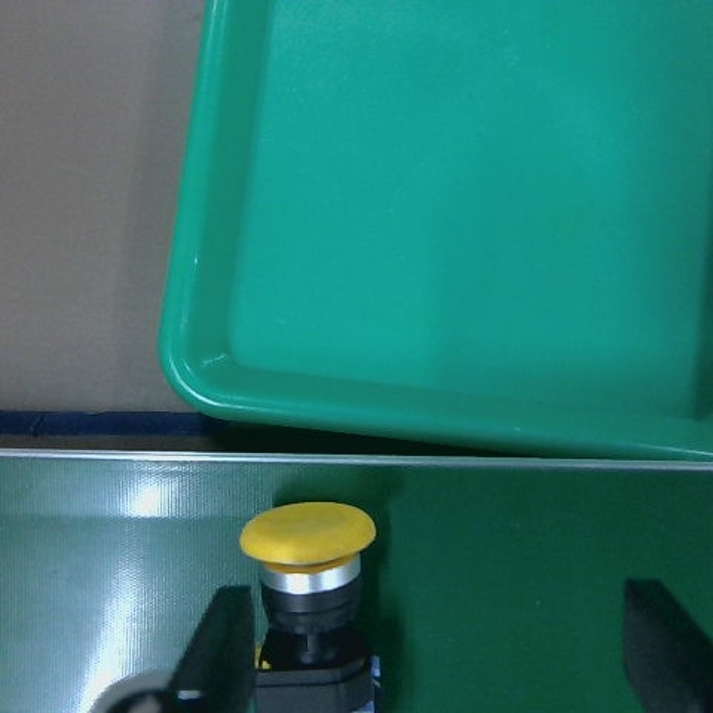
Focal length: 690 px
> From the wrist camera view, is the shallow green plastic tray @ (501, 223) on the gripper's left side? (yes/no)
No
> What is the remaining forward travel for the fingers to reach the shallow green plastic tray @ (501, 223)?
About 14.4 cm
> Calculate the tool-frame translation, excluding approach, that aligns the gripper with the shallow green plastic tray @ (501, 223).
3.8 cm right, then 9.9 cm up
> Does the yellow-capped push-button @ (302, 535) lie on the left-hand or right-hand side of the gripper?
Left
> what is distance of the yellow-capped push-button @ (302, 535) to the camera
About 19.5 cm
